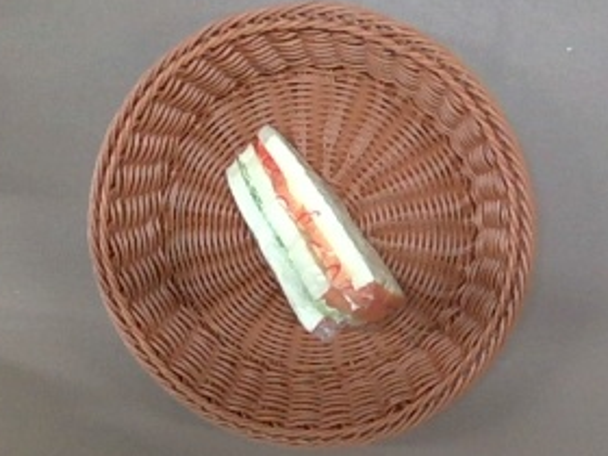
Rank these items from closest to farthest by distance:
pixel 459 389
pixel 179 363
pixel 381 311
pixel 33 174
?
pixel 381 311 → pixel 459 389 → pixel 179 363 → pixel 33 174

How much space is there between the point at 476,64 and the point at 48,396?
402 millimetres

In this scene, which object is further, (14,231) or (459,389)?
(14,231)

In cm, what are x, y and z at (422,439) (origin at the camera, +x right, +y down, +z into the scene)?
(8.9, 16.0, 62.0)

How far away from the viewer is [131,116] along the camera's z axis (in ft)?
1.834

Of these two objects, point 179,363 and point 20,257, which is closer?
point 179,363

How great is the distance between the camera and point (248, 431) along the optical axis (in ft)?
1.892

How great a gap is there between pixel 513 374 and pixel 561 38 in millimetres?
241

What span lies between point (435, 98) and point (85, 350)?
0.320 m

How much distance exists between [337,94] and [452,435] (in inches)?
10.37

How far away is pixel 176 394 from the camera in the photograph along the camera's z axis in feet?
1.899

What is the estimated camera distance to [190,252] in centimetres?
61.0

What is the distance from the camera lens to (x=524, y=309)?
59.5 centimetres

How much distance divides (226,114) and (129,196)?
8.6cm

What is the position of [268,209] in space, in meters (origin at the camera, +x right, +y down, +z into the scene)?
(-0.021, -0.011, 0.534)

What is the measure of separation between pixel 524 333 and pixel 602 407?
3.23 inches

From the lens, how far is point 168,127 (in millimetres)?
583

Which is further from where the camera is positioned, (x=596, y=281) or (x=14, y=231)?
(x=14, y=231)

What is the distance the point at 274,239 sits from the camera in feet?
1.714

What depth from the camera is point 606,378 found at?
0.594m

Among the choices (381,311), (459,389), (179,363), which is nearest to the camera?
(381,311)

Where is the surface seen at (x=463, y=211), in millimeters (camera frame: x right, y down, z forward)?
(111, -11, 578)

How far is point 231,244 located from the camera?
60.4cm
